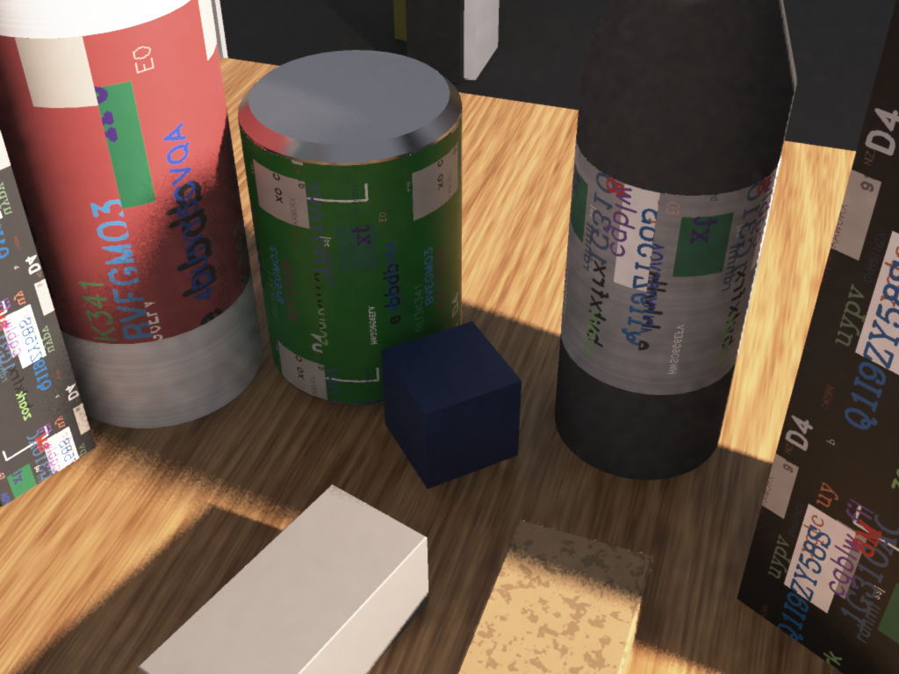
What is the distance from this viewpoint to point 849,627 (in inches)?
12.02

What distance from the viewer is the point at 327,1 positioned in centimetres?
227.3

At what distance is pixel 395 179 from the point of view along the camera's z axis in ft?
1.121

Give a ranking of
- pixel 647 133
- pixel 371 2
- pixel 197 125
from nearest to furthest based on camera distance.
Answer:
pixel 647 133, pixel 197 125, pixel 371 2

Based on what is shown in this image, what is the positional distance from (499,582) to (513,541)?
0.053 ft

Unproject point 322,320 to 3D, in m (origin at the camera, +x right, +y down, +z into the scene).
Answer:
(-0.044, -0.006, 0.375)

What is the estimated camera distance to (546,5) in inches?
88.60

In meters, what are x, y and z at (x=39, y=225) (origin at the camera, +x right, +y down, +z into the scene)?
(-0.130, -0.035, 0.345)

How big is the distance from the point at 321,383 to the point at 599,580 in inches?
5.13

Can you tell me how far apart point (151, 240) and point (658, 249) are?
0.159 m

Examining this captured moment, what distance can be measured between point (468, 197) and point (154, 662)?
0.287 m

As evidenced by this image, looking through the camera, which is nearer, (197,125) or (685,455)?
(197,125)

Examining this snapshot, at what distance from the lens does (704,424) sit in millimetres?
366

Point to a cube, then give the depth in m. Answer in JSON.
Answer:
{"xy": [451, 403], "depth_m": 0.354}

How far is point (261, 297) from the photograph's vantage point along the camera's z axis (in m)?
0.456

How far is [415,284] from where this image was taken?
37.2 centimetres

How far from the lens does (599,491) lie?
1.219 feet
